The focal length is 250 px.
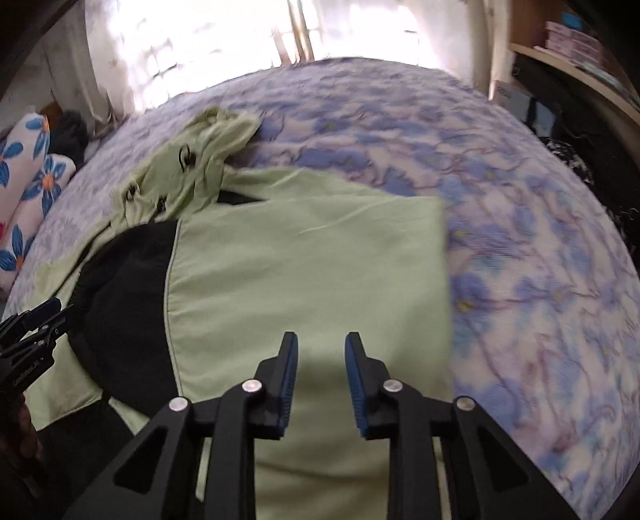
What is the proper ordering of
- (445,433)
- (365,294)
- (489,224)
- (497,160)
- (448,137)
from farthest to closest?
1. (448,137)
2. (497,160)
3. (489,224)
4. (365,294)
5. (445,433)

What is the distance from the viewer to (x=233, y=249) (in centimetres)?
20.9

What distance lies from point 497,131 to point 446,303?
0.360 meters

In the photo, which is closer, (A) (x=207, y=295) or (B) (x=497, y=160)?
(A) (x=207, y=295)

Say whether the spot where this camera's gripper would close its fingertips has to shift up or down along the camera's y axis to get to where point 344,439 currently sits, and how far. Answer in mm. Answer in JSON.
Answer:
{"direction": "down", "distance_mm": 54}

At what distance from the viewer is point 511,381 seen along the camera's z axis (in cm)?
12.2

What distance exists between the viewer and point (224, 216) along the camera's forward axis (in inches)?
8.94

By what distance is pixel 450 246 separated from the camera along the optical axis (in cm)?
19.3

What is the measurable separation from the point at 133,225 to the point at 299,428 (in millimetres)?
302

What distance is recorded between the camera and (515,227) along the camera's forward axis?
0.629 feet

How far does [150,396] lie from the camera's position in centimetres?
13.3

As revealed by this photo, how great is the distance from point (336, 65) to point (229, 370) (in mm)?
904

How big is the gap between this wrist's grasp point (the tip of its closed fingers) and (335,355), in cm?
1.7

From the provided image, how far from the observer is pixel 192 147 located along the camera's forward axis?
0.246m

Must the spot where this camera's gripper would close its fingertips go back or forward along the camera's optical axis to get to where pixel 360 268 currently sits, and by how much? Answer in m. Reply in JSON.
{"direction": "forward", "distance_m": 0.048}

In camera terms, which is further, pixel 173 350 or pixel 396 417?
pixel 173 350

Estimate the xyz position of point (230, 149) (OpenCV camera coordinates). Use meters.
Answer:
(-0.110, -0.153, 0.253)

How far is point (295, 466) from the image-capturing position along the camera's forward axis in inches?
4.00

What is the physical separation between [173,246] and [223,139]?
0.496 ft

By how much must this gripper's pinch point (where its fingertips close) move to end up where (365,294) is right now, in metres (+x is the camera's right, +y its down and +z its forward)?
(0.029, -0.024, 0.035)

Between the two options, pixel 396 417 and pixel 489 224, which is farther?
pixel 489 224

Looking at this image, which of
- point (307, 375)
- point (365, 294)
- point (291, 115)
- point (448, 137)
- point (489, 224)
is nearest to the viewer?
point (307, 375)

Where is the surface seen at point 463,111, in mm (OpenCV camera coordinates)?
(265, -307, 322)

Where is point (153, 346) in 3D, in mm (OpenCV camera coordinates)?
(-130, 54, 151)

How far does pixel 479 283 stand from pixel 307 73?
0.776m

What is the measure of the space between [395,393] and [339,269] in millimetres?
117

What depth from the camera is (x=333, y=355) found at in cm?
14.0
